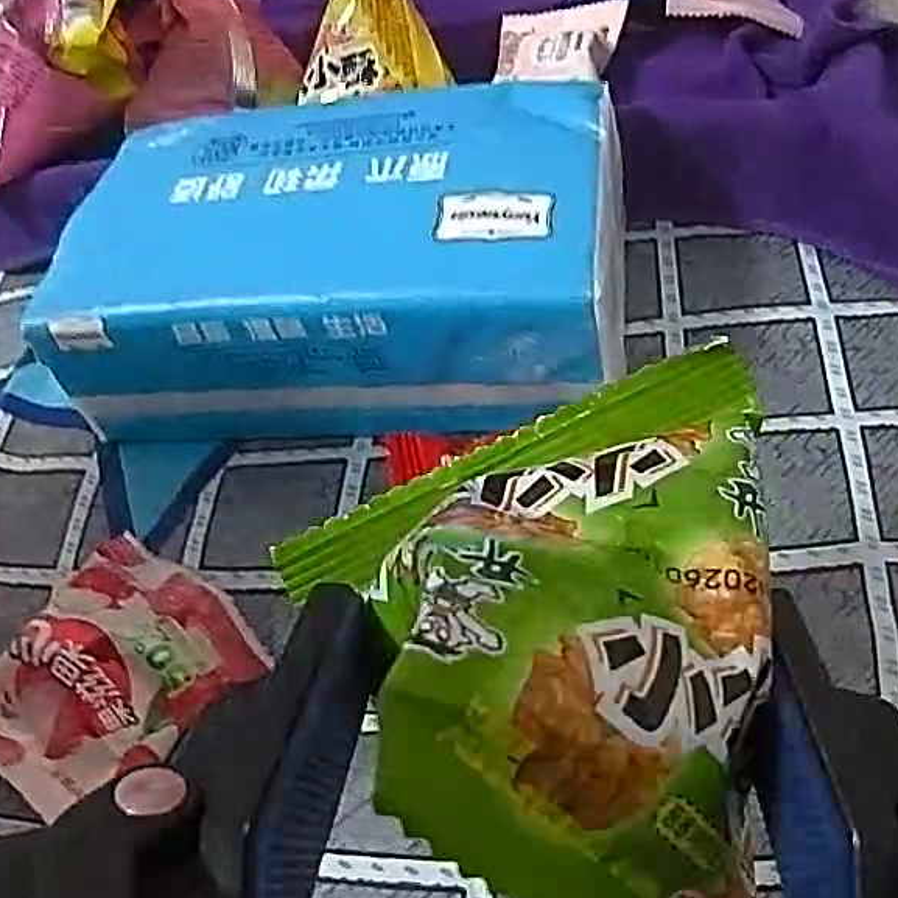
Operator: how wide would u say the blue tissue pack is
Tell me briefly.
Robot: It measures about 3.6 inches.
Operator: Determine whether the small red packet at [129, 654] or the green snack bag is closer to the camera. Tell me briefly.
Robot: The green snack bag, it seems.
